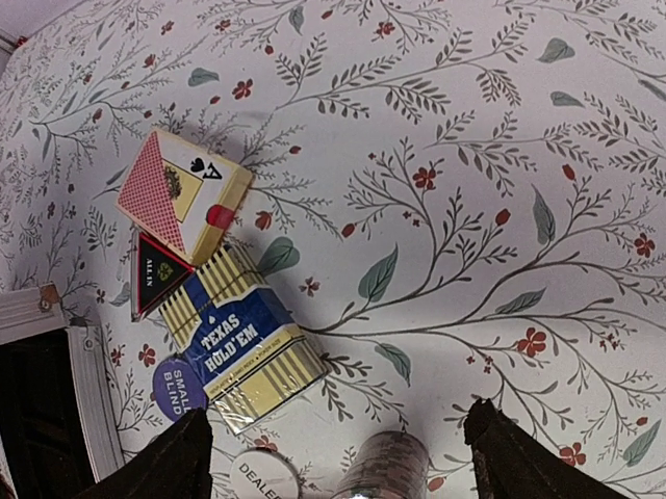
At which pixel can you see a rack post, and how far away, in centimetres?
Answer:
The camera can't see the rack post from here.
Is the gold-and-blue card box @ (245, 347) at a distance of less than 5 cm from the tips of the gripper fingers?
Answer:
no
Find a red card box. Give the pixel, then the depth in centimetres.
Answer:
(182, 192), 20.3 cm
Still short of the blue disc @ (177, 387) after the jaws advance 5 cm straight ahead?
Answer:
yes
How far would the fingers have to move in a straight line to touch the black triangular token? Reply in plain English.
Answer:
From the end effector fingertips to the black triangular token it is 17.7 cm.
